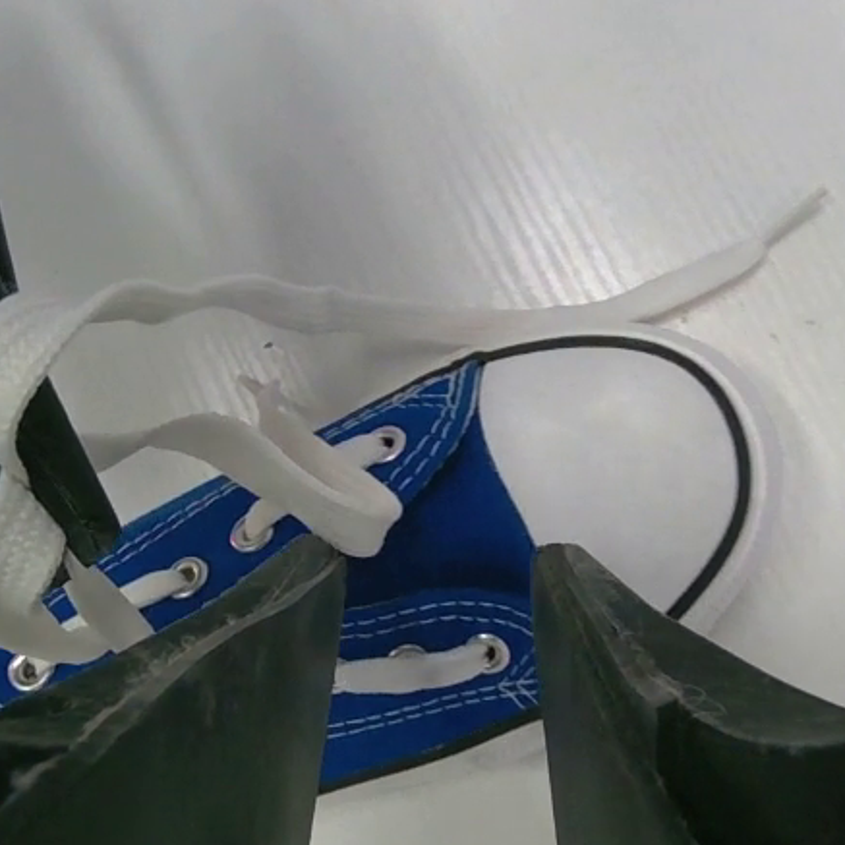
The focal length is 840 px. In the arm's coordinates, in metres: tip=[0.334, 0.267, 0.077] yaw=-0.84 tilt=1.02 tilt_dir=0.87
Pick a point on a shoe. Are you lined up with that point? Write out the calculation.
Shoe: at (581, 434)
Where the gripper would land if it went straight down: (459, 564)
Gap right in the picture ≈ 0.025 m
Gap up in the picture ≈ 0.027 m
Picture right, in the arm's axes = (cos(yaw), sin(yaw)) = (cos(-0.84), sin(-0.84)) = (0.667, -0.745)
Picture up, in the arm's axes = (-sin(yaw), cos(yaw)) = (0.745, 0.667)
Move = gap right × picture right + gap up × picture up = 0.025 × (0.667, -0.745) + 0.027 × (0.745, 0.667) = (0.037, -0.001) m
Goal = tip + move = (0.334, 0.267) + (0.037, -0.001) = (0.371, 0.266) m
Distance to move = √(0.037² + (-0.001)²) = 0.037 m
Lined up (within 0.02 m)? 0.037 ≥ 0.02, so no
